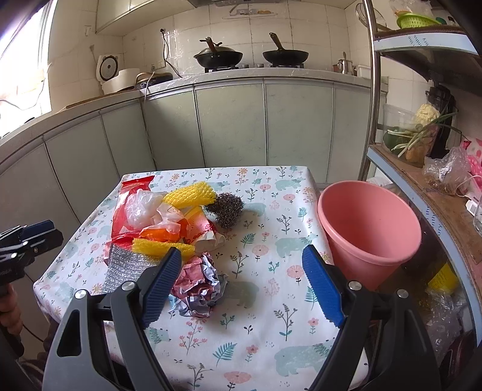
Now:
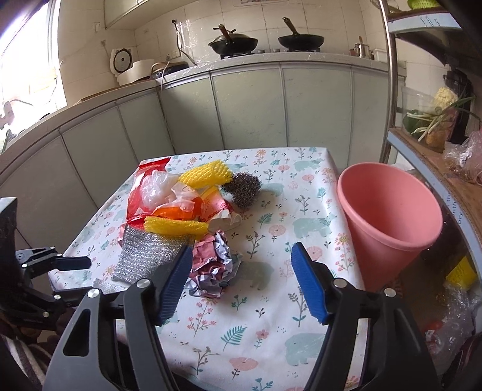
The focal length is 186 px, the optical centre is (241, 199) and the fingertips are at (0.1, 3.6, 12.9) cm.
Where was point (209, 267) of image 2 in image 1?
[198, 289]
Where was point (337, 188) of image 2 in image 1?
[318, 207]
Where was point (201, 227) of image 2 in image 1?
[188, 249]
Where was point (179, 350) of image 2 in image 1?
[174, 367]
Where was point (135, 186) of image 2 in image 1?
[120, 204]
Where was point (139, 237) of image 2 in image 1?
[125, 256]
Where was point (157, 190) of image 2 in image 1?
[142, 210]
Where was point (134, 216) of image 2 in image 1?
[119, 234]
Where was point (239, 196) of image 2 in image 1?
[222, 217]
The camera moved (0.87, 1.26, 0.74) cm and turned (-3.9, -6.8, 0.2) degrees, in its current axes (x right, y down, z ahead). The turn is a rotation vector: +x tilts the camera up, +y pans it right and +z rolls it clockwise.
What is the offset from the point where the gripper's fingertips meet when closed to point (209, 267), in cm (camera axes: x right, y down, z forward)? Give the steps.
Match in image 1: (198, 289)
Lens distortion: too large to triangulate
Depth ≈ 17.4 cm
Right of the camera ≈ -3.2 cm
Down from the camera ≈ 6.9 cm
Offset = (right, down, depth) - fingertips = (-3.2, 6.9, 17.4) - (0.1, 3.6, 12.9) = (-3.3, 3.3, 4.5) cm
Between the fingers? no
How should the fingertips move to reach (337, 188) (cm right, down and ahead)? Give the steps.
Match in image 1: (318, 207)
Lens distortion: too large to triangulate
Depth ≈ 28.5 cm
Right of the camera ≈ 16.2 cm
Down from the camera ≈ -1.9 cm
Offset = (right, down, depth) - fingertips = (16.2, -1.9, 28.5) - (0.1, 3.6, 12.9) = (16.1, -5.5, 15.6) cm
Between the fingers? no
